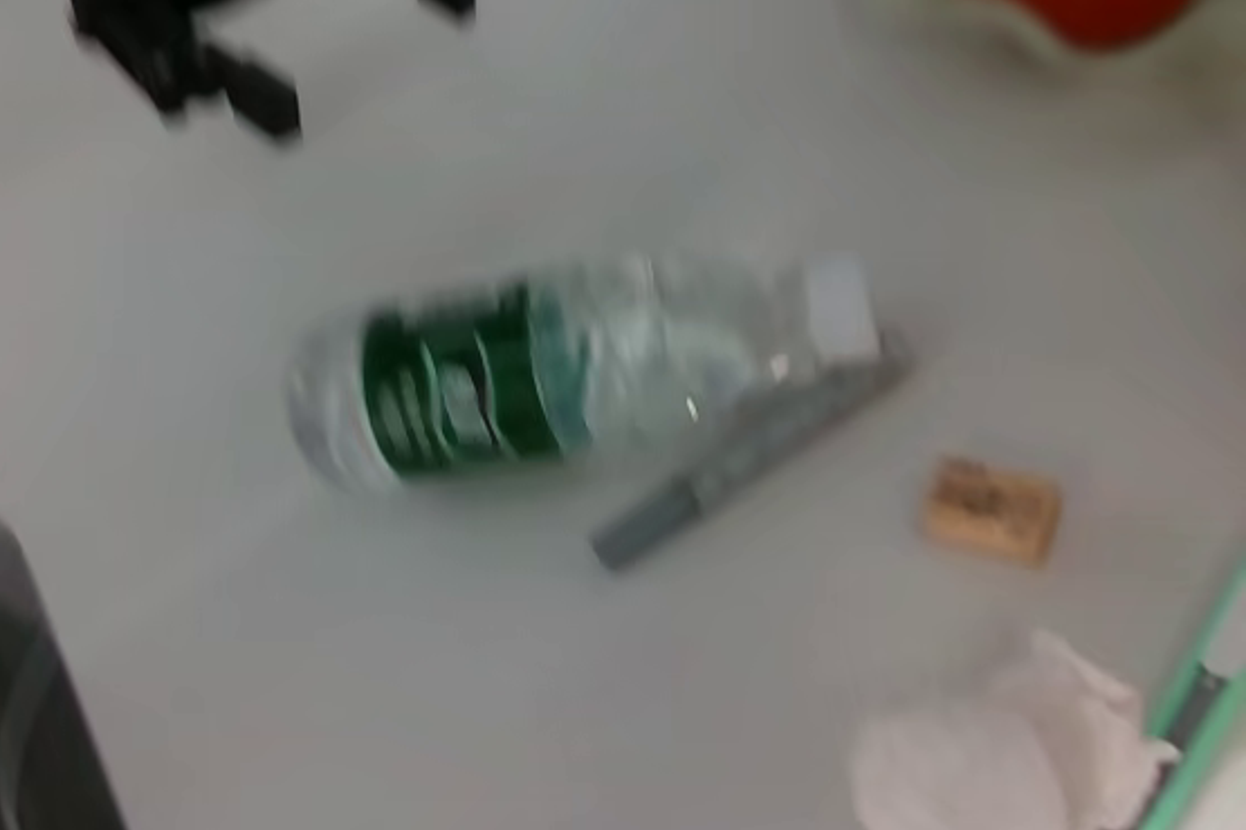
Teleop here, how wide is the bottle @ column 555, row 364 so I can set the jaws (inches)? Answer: It's about 2.2 inches across.
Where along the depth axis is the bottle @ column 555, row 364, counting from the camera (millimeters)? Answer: It's roughly 380 millimeters from the lens.
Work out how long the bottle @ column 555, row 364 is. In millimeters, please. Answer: 176 millimeters, roughly.
